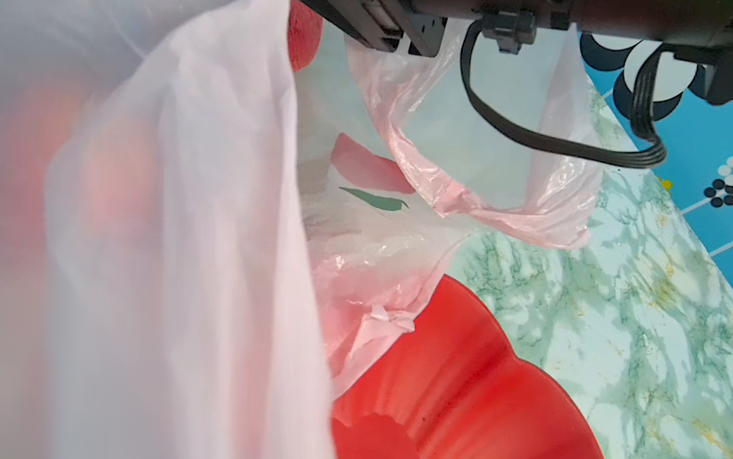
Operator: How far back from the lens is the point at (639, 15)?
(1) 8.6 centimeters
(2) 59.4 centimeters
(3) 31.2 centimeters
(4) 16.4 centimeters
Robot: (4) 16.4 centimeters
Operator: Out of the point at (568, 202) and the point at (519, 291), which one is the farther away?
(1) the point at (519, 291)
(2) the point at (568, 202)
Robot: (1) the point at (519, 291)
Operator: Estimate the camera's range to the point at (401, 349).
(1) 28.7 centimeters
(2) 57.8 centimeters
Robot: (1) 28.7 centimeters
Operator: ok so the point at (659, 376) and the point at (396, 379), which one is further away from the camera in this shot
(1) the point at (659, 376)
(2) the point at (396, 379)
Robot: (1) the point at (659, 376)
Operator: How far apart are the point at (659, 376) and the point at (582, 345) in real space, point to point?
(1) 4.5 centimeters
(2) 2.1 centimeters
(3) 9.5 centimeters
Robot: (3) 9.5 centimeters
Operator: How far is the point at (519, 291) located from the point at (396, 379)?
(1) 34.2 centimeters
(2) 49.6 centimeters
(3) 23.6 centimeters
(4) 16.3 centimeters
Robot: (4) 16.3 centimeters
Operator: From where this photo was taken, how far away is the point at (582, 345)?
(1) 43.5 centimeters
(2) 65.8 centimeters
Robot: (1) 43.5 centimeters
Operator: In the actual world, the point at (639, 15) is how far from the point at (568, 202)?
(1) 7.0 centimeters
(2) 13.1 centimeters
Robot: (1) 7.0 centimeters
